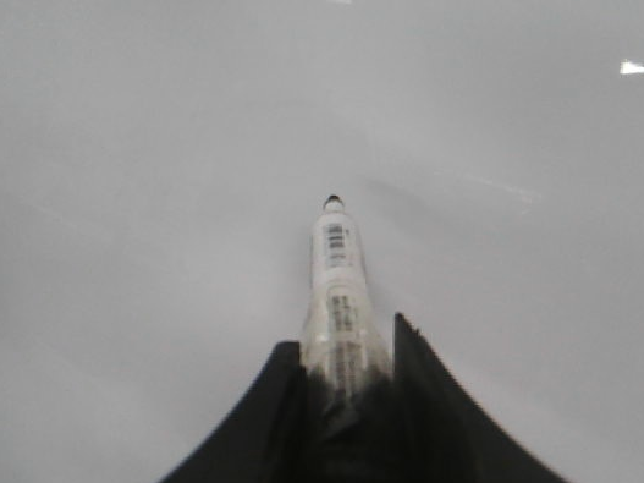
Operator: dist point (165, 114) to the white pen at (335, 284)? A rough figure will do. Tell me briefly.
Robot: Estimated: 11 centimeters.
